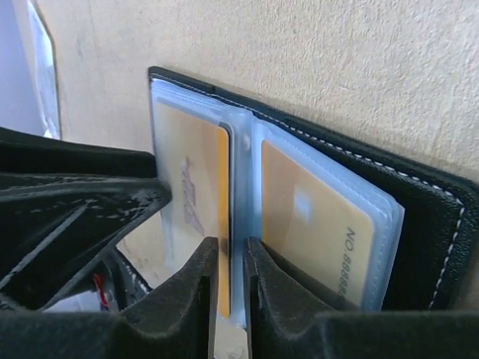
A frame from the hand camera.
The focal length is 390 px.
Q1. Compute the distance along the gripper's forward axis from the finger tips to the gold credit card at (x=191, y=144). Measure in millimetres.
A1. 33 millimeters

Q2. To get my fingers lined up with the gold credit card at (x=191, y=144), which way and how far do I move sideways? Measure in millimetres.
A2. 16 millimeters left

